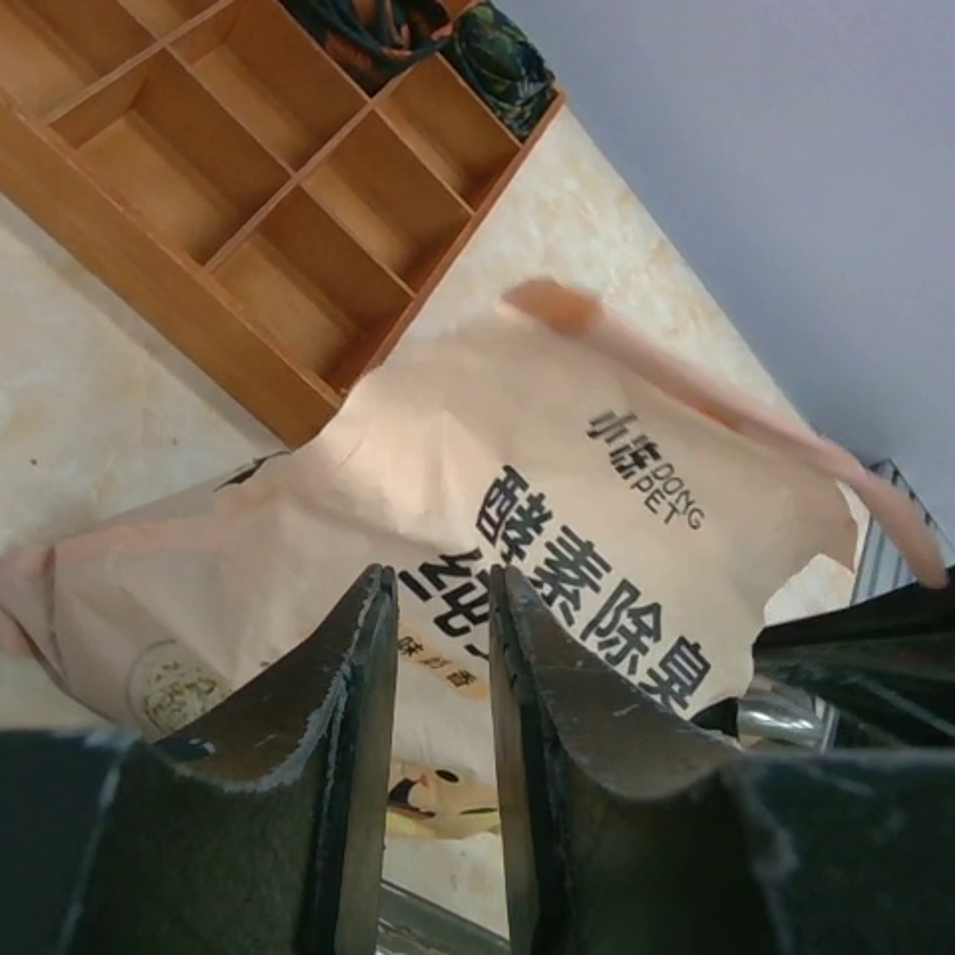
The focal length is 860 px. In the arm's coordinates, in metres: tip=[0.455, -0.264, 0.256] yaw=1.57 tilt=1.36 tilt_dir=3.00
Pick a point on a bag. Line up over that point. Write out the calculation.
Bag: at (500, 456)
Spot straight below the gripper: (106, 752)
Error right in the image ≈ 0.049 m
Error up in the image ≈ 0.059 m
Image right, in the arm's axes = (cos(yaw), sin(yaw)) = (cos(1.57), sin(1.57)) = (0.001, 1.000)
Image up, in the arm's axes = (-sin(yaw), cos(yaw)) = (-1.000, 0.001)
Move = error right × image right + error up × image up = 0.049 × (0.001, 1.000) + 0.059 × (-1.000, 0.001) = (-0.059, 0.049) m
Target = tip + move = (0.455, -0.264) + (-0.059, 0.049) = (0.396, -0.215) m
Distance to move = √((-0.059)² + 0.049²) = 0.077 m
Already lined up (within 0.02 m)? 0.077 ≥ 0.02, so no
